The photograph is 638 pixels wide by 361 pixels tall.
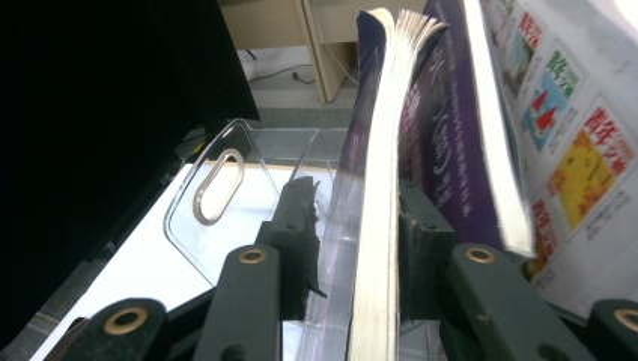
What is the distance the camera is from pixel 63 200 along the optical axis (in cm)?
112.3

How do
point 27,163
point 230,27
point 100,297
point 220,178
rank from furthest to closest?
point 230,27, point 27,163, point 100,297, point 220,178

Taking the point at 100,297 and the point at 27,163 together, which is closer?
the point at 100,297

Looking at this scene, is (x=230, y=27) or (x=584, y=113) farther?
(x=230, y=27)

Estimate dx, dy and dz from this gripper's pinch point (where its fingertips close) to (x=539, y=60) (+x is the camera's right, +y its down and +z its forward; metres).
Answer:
(0.069, -0.049, 0.002)

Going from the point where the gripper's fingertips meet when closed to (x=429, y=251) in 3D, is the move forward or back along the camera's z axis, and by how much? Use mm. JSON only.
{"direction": "back", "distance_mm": 38}

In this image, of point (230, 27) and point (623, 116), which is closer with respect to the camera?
point (623, 116)

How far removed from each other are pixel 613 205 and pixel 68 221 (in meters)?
1.439

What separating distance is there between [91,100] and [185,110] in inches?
17.17

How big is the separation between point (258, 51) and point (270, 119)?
0.913m

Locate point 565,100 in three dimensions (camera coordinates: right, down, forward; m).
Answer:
(0.075, -0.025, 0.099)

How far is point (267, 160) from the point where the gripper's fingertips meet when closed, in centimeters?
25.8

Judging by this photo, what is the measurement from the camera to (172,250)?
413mm

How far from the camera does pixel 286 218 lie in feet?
0.270

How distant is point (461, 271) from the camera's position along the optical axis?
0.065 metres

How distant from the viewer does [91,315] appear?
373 mm

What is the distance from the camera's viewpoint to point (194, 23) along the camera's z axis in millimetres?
1260

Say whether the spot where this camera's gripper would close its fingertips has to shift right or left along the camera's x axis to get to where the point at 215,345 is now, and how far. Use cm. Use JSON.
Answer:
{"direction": "left", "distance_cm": 2.4}

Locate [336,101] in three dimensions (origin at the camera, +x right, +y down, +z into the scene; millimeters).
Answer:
(96, -430, 1763)

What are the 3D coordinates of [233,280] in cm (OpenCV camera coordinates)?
(-1.6, 1.9, 6.2)

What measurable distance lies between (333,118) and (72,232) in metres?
1.193

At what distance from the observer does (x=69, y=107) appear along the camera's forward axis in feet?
3.603

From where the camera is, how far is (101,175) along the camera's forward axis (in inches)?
48.62

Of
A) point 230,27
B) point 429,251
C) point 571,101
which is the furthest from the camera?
point 230,27

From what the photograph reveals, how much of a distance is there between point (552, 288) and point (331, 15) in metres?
1.548

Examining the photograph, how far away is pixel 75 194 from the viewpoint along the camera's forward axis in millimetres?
1158
